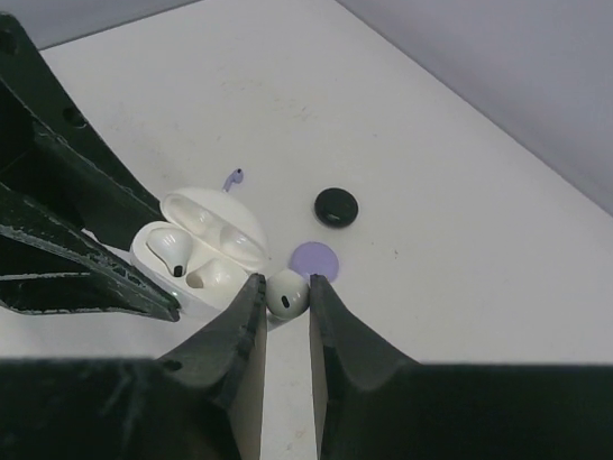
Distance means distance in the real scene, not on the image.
The vector from the point at column 27, row 175 to the point at column 317, row 1 has a length of 666mm.
The camera's distance to the point at column 273, row 149 comes out to 530mm.
The distance from the camera to the point at column 582, row 327 is 484mm.
As the crow flies, the point at column 98, row 398 to the point at column 273, row 149 is 511mm.
The distance separating the point at column 582, row 327 and the point at column 307, row 18 is roughly 574mm.
The z-distance from the camera to the point at column 317, row 1 is 725mm.
For the point at column 307, row 18 versus the point at column 167, row 258, the deeper object is the point at column 307, row 18.
